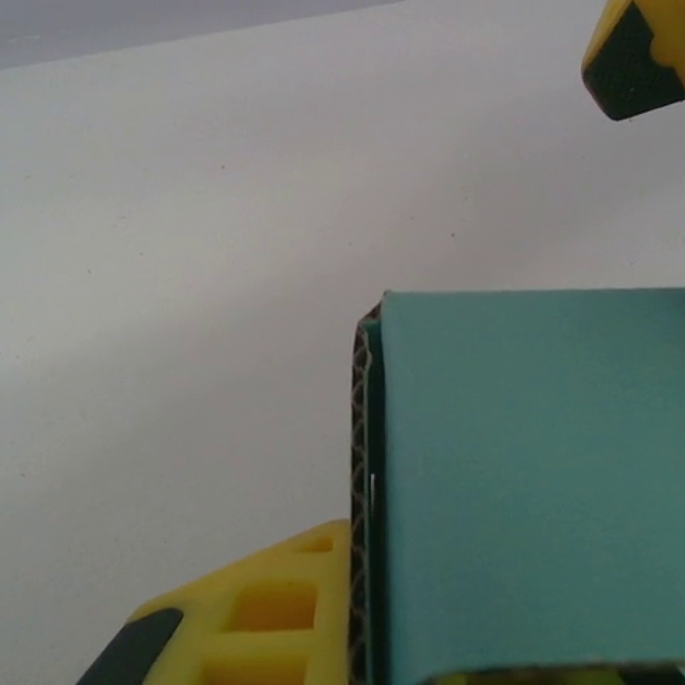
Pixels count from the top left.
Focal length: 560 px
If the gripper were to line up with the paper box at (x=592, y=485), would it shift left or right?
Right for the paper box at (x=592, y=485).
